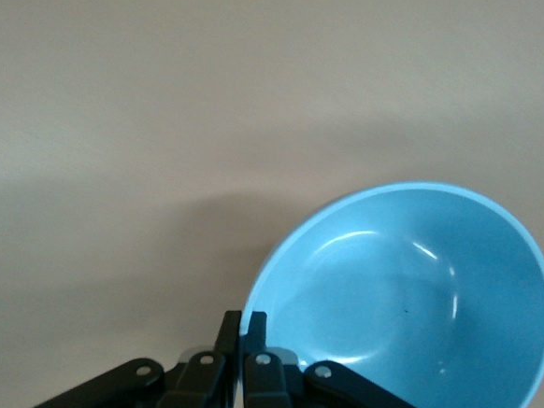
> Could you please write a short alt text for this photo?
A black gripper at the rim of a shiny blue bowl against a plain pale surface.
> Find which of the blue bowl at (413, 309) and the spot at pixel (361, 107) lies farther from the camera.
the spot at pixel (361, 107)
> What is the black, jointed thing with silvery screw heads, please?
A gripper
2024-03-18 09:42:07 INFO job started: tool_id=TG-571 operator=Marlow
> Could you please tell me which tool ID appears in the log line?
TG-571
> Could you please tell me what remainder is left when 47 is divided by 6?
The remainder is 5, since 6 times 7 is 42.
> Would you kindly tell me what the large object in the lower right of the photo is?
It is a blue bowl.
